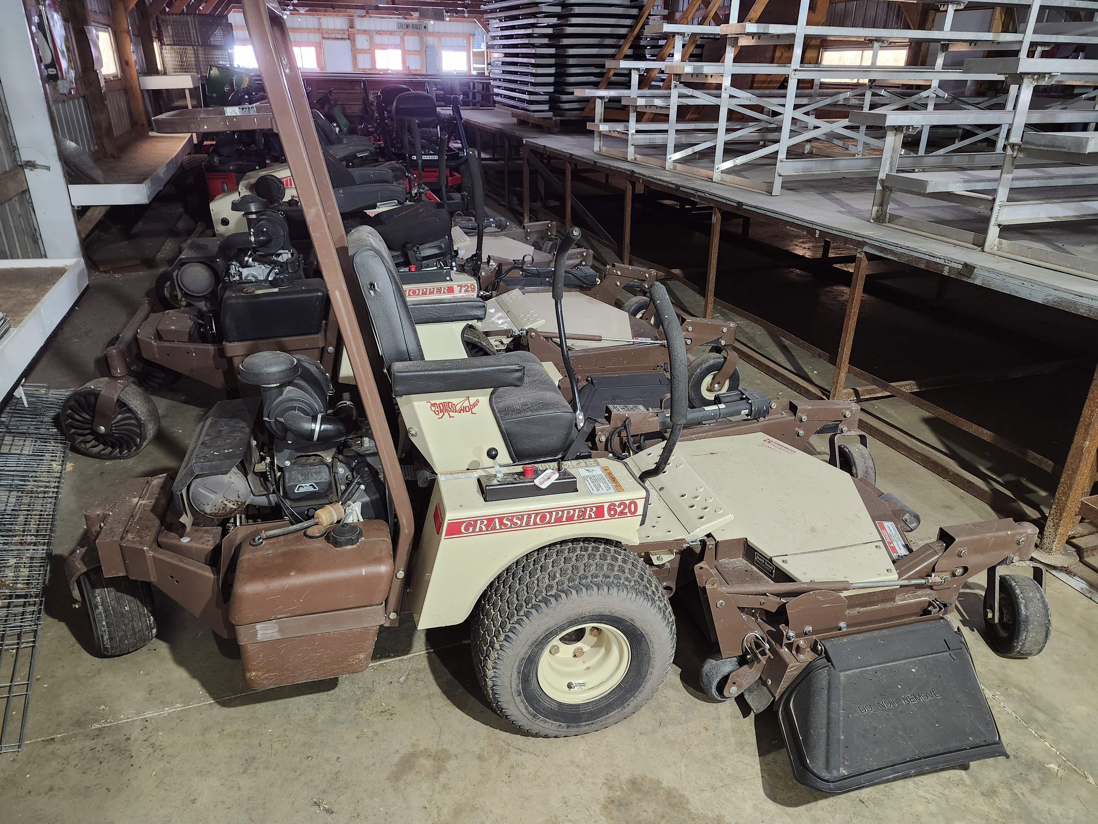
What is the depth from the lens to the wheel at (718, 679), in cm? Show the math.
Edges: (719, 652), (708, 697)
Real size across the line of sight ~ 12.6 cm
Size in pixels = sqrt((719 - 708)**2 + (697 - 652)**2) = 46 px
Focal length ~ 730 px
Depth = focal length * real size / size in pixels = 730 * 12.6 / 46 = 200.0 cm
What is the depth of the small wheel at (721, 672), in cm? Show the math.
Edges: (720, 653), (709, 697)
Real size across the line of sight ~ 12.5 cm
Size in pixels = sqrt((720 - 709)**2 + (697 - 653)**2) = 45 px
Depth = focal length * real size / size in pixels = 730 * 12.5 / 45 = 202.8 cm
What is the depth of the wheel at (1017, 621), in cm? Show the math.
Edges: (1017, 575), (1017, 657)
Real size across the line of sight ~ 24.1 cm
Size in pixels = 657 - 575 = 82 px
Depth = focal length * real size / size in pixels = 730 * 24.1 / 82 = 214.5 cm
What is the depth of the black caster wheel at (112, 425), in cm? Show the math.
Edges: (59, 417), (159, 417)
Real size across the line of sight ~ 43.8 cm
Size in pixels = 159 - 59 = 100 px
Depth = focal length * real size / size in pixels = 730 * 43.8 / 100 = 319.7 cm
